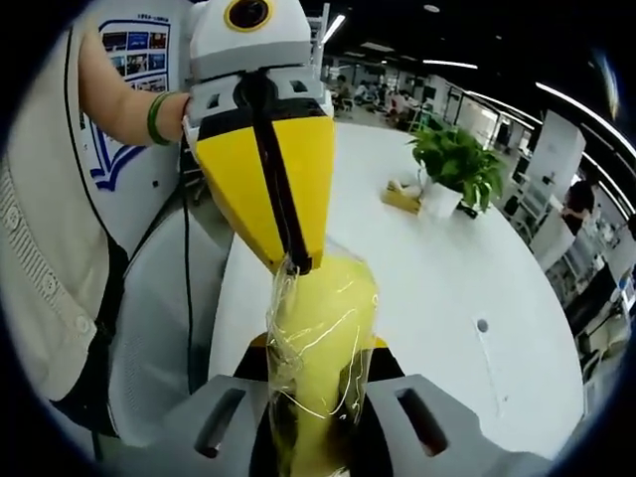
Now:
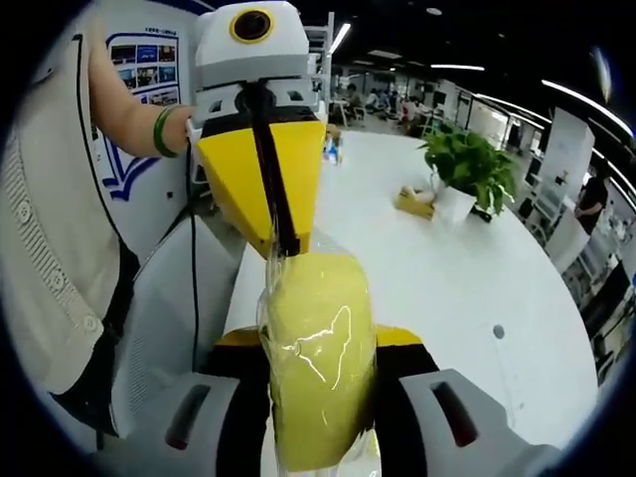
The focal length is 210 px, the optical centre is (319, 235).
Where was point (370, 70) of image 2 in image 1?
[361, 62]
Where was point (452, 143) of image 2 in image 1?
[441, 140]
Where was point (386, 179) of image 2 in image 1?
[373, 172]
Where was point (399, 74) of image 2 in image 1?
[390, 67]
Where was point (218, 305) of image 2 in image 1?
[207, 298]
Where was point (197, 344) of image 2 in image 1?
[191, 340]
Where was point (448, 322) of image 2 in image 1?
[433, 315]
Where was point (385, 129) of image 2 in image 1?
[372, 121]
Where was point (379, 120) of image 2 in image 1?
[366, 112]
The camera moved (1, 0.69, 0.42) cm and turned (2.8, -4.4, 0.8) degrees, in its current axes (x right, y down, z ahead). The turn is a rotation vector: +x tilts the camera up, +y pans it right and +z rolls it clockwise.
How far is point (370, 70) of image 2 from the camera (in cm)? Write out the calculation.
In image 1: (361, 62)
Lens distortion: too large to triangulate
Depth by eye ≈ 431.6 cm
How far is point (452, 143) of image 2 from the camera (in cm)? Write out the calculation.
In image 1: (441, 140)
Lens distortion: too large to triangulate
Depth by eye ≈ 50.0 cm
